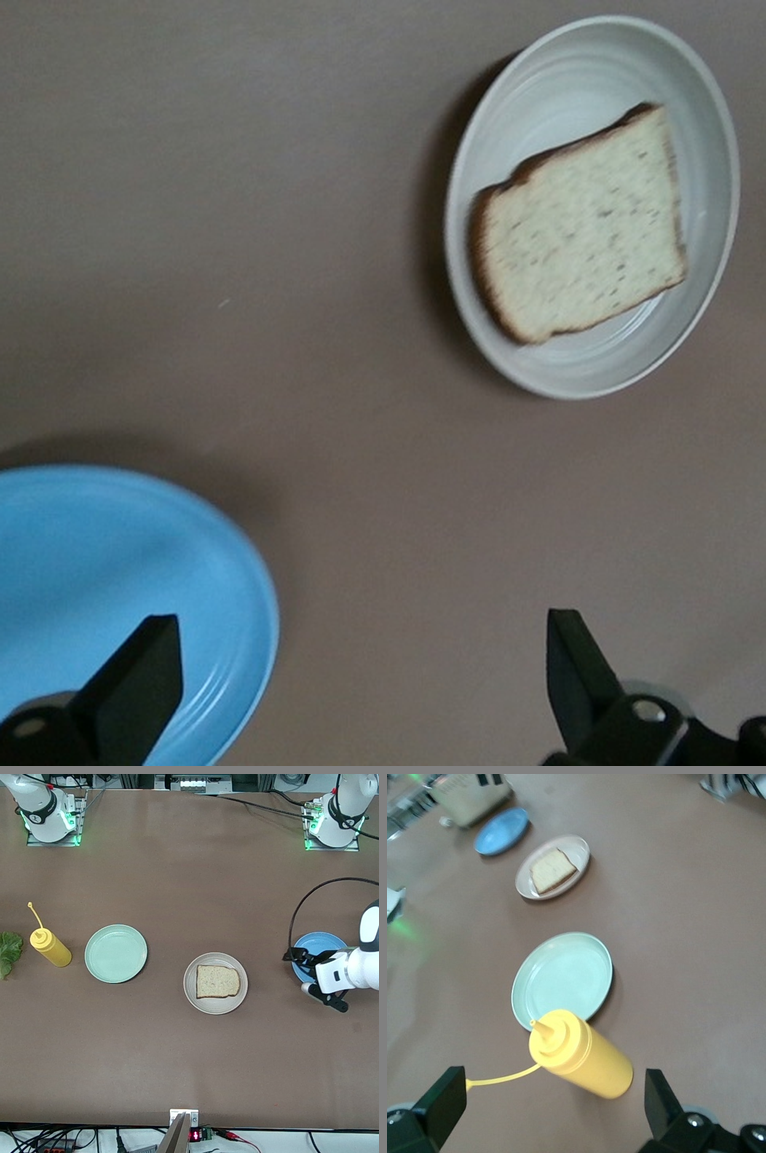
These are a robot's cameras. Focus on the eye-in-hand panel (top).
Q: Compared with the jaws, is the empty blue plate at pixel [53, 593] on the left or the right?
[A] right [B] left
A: [B] left
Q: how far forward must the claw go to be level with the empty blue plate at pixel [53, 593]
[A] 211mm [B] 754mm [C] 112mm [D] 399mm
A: [C] 112mm
